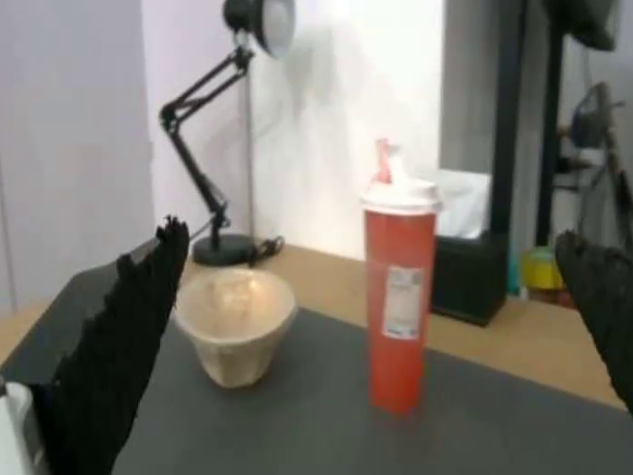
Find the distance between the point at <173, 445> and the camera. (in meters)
0.448 m.
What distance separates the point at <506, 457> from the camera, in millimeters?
422 mm.
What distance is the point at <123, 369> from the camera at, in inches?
3.5 in.
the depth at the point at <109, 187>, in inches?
52.3 in.
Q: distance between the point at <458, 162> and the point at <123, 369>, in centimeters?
93.6 cm.
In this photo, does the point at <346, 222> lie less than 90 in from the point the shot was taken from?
Yep.
